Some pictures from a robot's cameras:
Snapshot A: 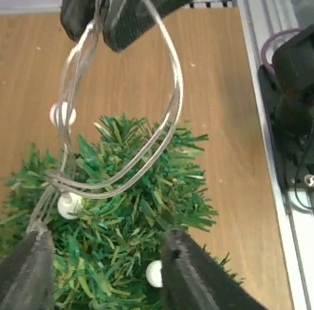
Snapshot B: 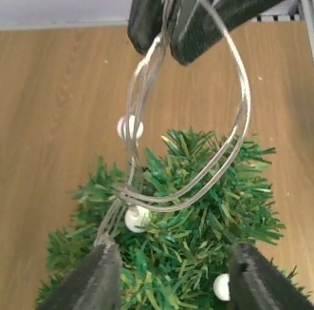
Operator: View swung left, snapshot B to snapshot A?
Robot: no
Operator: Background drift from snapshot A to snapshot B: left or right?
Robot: right
